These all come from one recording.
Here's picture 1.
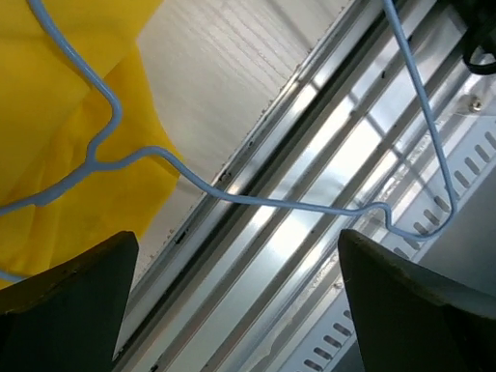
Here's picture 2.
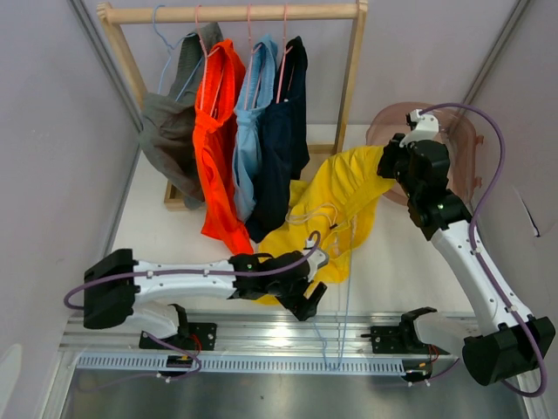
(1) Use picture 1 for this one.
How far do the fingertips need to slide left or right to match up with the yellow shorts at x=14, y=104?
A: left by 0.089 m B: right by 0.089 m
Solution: A: left by 0.089 m
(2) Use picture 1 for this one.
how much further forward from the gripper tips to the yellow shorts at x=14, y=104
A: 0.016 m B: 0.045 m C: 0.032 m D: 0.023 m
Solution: B: 0.045 m
